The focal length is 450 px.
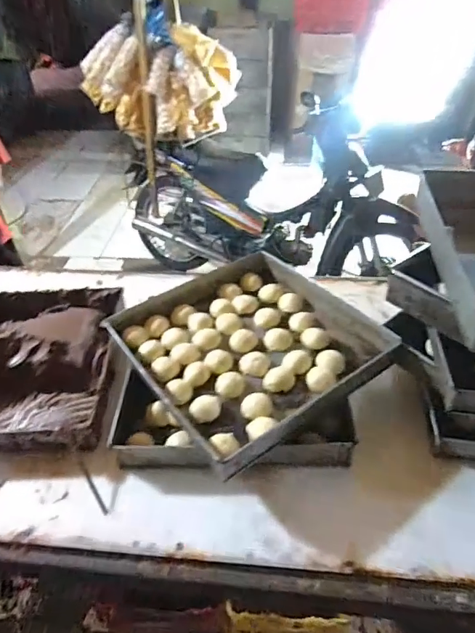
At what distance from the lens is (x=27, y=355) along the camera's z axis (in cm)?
91.0

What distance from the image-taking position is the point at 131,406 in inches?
34.88

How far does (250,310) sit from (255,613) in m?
0.659

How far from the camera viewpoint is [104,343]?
92.7cm

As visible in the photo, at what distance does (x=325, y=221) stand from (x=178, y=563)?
75.09 inches

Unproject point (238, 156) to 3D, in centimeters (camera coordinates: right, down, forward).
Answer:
(0.6, -83.4, 234.1)

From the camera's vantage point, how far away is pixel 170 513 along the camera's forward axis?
2.380 feet

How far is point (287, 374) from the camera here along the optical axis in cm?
81.0

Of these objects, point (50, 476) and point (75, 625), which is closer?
point (50, 476)

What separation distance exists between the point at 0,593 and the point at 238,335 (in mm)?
944

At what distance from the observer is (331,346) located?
867 millimetres

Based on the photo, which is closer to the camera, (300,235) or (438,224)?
(438,224)

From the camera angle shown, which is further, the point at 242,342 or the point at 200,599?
the point at 200,599

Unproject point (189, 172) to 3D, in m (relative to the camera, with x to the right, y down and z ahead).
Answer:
(-0.253, -0.767, 2.391)

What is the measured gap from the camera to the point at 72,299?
104.5cm

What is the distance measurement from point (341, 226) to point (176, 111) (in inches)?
38.33

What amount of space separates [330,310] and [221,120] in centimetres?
176.2

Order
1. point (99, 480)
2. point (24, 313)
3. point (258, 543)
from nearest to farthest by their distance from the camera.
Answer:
point (258, 543) < point (99, 480) < point (24, 313)

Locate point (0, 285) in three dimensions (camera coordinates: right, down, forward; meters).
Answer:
(-0.672, -0.088, 1.275)

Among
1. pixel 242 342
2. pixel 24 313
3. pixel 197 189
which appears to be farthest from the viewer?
pixel 197 189

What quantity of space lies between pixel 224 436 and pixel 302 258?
1780 millimetres

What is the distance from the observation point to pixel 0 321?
105.8 centimetres

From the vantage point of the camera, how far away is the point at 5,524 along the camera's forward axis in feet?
2.356
